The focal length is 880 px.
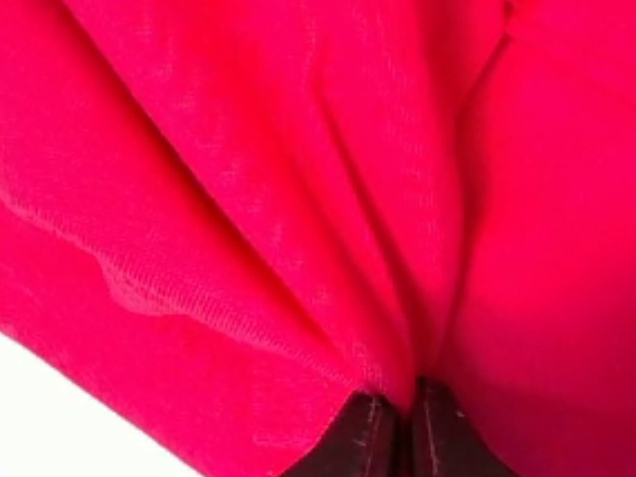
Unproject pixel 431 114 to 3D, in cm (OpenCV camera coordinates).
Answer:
(1.6, -1.8, 12.5)

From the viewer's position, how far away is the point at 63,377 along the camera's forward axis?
0.20m

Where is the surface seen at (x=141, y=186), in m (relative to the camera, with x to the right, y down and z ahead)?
(-0.026, -0.008, 0.135)

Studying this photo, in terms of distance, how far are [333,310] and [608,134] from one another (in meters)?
0.05

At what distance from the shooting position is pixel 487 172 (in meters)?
0.13

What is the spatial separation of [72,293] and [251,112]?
6.6cm

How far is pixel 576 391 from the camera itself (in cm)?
13.2

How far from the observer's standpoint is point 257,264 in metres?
0.14

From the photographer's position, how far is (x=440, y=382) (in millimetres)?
137

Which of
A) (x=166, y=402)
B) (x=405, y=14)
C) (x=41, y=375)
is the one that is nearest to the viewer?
(x=405, y=14)

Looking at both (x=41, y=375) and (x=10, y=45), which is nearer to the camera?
(x=10, y=45)

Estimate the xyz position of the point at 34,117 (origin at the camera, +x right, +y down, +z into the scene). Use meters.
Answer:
(-0.042, -0.018, 0.136)

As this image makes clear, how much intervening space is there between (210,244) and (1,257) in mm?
66

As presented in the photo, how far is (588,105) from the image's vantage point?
0.12 m

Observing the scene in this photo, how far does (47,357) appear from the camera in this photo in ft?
0.59

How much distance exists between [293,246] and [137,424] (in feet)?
0.21

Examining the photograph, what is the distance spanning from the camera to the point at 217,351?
0.535ft

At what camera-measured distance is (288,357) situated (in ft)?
0.50

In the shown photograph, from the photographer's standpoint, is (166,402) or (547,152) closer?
(547,152)

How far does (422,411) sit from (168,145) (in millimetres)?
56

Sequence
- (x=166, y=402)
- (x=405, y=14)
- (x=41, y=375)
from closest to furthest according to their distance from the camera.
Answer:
1. (x=405, y=14)
2. (x=166, y=402)
3. (x=41, y=375)

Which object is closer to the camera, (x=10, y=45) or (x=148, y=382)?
(x=10, y=45)
